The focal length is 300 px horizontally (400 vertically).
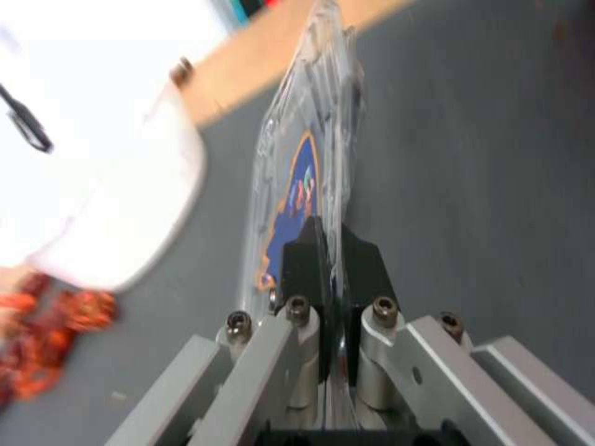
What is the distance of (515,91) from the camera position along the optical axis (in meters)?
0.20

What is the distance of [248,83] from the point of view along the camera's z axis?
0.45m

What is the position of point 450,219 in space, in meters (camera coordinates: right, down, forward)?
(0.093, -0.003, 0.178)

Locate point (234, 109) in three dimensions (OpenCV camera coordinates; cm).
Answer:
(-8.8, -12.5, 42.4)

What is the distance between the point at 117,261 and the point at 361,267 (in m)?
0.27

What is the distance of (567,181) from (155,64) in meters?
0.63

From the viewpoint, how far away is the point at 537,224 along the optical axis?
0.497 ft

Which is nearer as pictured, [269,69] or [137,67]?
[269,69]

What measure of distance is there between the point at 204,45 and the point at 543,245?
651 mm

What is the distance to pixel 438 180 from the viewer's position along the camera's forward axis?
195 millimetres

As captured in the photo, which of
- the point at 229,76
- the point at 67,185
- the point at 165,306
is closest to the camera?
the point at 165,306

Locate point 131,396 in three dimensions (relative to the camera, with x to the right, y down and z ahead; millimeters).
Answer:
(-140, 108, 251)

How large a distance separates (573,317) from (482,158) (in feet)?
0.28

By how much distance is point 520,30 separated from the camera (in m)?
0.22

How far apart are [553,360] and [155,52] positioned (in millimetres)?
641

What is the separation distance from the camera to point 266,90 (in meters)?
0.40

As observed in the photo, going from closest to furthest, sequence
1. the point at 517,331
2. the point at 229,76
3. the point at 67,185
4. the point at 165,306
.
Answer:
1. the point at 517,331
2. the point at 165,306
3. the point at 67,185
4. the point at 229,76

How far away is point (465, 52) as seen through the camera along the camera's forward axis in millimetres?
238

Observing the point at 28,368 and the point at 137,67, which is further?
the point at 137,67

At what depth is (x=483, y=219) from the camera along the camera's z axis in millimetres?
167

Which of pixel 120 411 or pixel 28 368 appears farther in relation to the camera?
pixel 28 368

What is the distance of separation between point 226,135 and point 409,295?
0.30 metres

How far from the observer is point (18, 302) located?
16.45 inches
